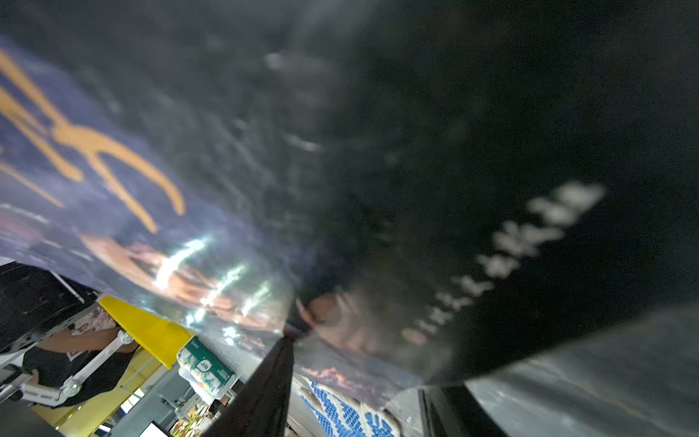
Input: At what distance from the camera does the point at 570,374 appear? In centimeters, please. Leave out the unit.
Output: 6.6
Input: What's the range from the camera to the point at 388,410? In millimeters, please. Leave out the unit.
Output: 161
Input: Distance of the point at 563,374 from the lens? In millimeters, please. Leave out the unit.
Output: 67
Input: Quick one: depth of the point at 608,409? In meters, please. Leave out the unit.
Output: 0.066
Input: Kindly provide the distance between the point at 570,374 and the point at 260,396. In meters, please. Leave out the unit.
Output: 0.085
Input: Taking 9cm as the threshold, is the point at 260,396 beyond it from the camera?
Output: no
